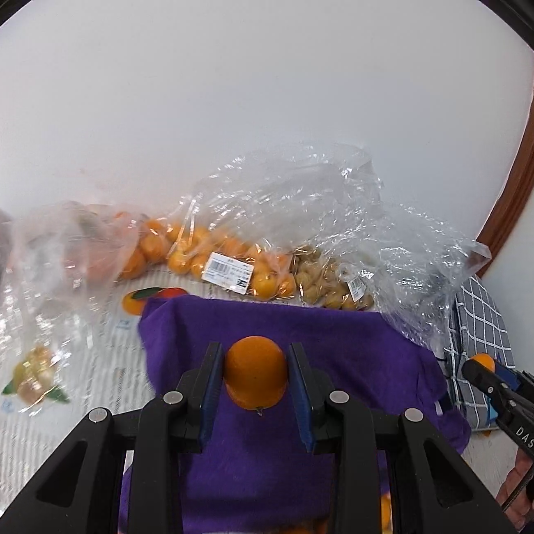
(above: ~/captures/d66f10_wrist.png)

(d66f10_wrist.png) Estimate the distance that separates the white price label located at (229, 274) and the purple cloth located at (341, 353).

Looks like 165 mm.

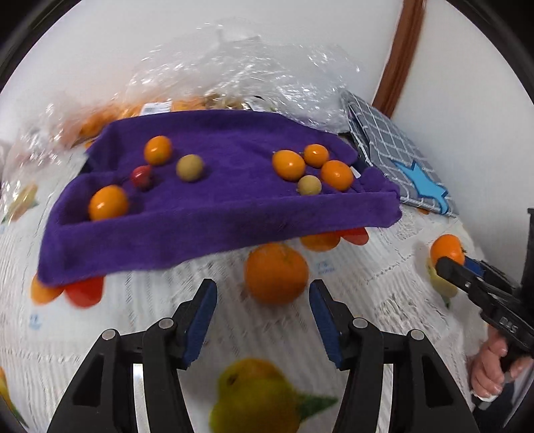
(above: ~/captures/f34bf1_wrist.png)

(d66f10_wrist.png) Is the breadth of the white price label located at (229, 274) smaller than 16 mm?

no

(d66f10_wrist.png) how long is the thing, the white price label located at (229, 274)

59 mm.

